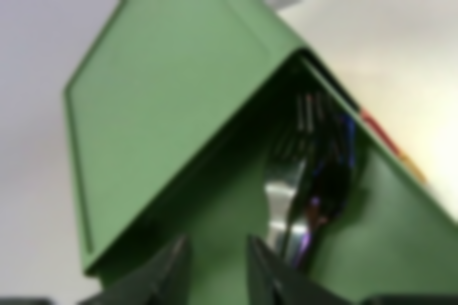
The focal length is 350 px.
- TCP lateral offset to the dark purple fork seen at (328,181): 6.1 cm to the right
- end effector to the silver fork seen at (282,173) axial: 5.8 cm
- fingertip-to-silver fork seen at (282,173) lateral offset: 3.7 cm to the right
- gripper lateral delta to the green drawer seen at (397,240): 8.7 cm to the right
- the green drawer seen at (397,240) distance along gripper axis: 1.2 cm
